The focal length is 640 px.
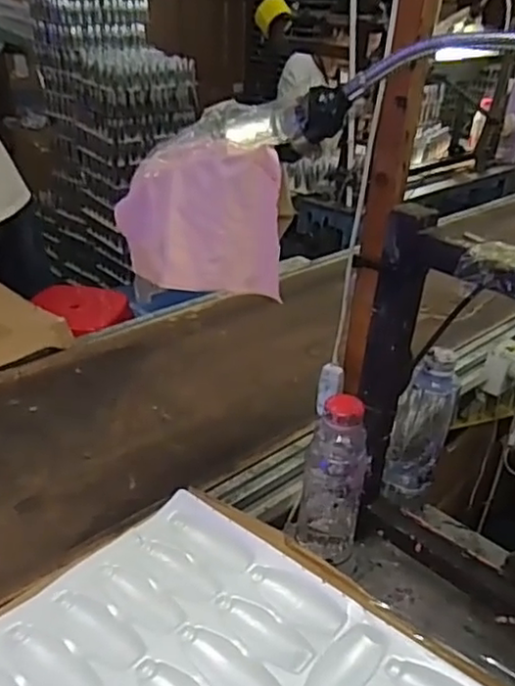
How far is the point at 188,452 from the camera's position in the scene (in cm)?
92.0

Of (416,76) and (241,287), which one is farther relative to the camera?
(241,287)

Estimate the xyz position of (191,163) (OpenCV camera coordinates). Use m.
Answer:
(-0.054, -0.143, 0.556)

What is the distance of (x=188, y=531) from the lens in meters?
0.690

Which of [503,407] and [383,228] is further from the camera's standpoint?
[503,407]

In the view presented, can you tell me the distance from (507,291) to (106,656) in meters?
0.464

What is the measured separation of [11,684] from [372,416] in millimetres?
415

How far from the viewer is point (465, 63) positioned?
2.414 meters

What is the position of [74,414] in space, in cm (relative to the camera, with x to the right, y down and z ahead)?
(-28.9, 11.7, 101.2)

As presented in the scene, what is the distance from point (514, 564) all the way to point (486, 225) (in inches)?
70.02

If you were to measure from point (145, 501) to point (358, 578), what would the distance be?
1.016 feet

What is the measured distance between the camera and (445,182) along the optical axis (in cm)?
247.9

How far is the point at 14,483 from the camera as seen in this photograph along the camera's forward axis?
33.63 inches

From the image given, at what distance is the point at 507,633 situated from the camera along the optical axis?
1.977ft

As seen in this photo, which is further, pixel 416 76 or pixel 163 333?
pixel 163 333

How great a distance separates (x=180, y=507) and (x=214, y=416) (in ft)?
0.985

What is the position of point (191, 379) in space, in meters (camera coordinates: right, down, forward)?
(-0.114, 0.067, 1.113)

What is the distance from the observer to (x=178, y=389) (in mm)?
1075

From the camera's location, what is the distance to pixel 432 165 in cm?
263.3

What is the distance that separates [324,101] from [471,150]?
2.336 metres

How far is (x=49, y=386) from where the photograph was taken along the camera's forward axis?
3.559 feet

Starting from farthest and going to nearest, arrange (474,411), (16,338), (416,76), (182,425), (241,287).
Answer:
(474,411) → (16,338) → (182,425) → (241,287) → (416,76)

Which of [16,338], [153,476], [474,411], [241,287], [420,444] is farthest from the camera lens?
[474,411]
